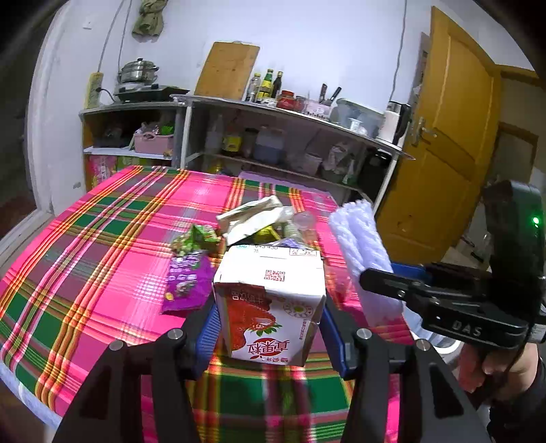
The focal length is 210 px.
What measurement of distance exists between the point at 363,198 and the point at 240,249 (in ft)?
3.892

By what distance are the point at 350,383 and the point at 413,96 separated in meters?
1.477

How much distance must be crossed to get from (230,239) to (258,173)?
3.336 feet

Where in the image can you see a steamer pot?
(137, 70)

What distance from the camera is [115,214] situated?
28.5 centimetres

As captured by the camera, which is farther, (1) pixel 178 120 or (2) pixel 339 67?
(2) pixel 339 67

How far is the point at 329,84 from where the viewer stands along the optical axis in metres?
1.025

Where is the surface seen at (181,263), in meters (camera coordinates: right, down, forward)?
(-0.089, 0.025, 0.193)

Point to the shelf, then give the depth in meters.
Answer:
(273, 112), 0.825 meters

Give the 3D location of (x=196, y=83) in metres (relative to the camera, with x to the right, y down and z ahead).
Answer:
(-0.480, -1.004, 1.023)

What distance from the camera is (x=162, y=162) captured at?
0.914 metres

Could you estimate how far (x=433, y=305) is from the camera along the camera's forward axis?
3.53 inches

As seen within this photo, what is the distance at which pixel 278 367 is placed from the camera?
0.537 feet

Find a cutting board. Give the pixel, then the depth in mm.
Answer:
(227, 69), 944 mm

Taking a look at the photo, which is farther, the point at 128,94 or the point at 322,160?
the point at 322,160

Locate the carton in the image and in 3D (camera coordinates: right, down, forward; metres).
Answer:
[269, 306], at (-0.001, 0.032, 0.094)

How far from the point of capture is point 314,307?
89 millimetres

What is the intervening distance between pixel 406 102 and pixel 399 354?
164.2cm

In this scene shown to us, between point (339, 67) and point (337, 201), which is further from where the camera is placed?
point (337, 201)

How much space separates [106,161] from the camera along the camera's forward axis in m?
0.902

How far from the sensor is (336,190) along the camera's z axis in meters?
1.395
